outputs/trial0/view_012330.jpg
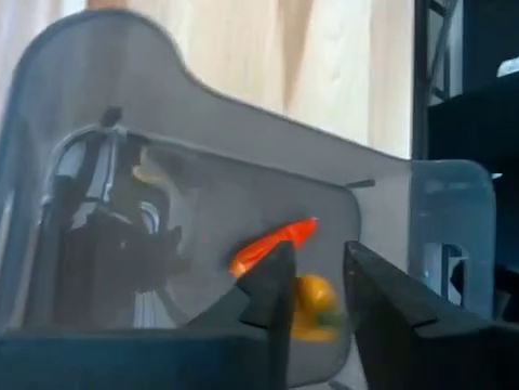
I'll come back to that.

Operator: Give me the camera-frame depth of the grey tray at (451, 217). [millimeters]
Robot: Approximately 183 millimeters
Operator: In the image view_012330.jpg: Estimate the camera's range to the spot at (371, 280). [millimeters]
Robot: Approximately 75 millimeters
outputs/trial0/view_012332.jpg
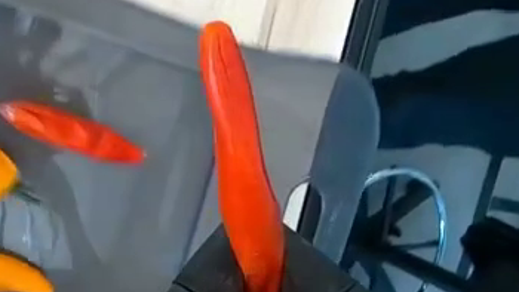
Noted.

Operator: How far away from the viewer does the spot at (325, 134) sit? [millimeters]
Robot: Approximately 256 millimeters
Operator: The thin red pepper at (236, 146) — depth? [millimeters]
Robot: Approximately 88 millimeters
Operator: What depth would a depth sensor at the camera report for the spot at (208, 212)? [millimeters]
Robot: Approximately 226 millimeters
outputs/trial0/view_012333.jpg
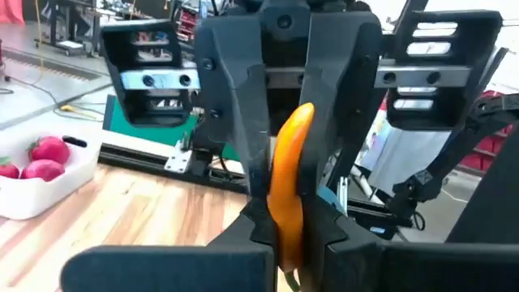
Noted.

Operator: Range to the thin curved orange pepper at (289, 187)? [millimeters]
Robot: Approximately 79 millimeters
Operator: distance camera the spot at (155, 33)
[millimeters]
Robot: Approximately 136 millimeters
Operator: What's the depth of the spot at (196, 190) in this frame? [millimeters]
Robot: Approximately 643 millimeters
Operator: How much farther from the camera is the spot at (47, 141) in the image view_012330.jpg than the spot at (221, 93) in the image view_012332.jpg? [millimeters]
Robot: 53 millimeters
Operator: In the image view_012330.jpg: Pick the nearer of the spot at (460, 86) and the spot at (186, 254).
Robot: The spot at (186, 254)
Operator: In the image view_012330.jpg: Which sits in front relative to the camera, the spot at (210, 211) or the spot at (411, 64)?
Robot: The spot at (210, 211)
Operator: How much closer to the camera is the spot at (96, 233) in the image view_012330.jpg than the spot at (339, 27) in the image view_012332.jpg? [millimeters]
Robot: 98 millimeters
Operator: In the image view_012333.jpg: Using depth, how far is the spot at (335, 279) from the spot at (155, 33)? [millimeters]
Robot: Approximately 139 millimeters
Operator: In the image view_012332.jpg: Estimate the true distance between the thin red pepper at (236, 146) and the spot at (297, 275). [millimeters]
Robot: Approximately 25 millimeters
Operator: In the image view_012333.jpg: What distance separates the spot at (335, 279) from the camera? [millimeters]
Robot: Approximately 54 millimeters
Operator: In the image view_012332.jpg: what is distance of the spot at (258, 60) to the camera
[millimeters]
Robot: Approximately 227 millimeters
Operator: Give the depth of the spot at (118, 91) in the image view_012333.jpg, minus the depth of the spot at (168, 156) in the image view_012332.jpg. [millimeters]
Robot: -70 millimeters
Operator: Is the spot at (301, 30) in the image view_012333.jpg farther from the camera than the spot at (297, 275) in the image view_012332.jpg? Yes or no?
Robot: Yes
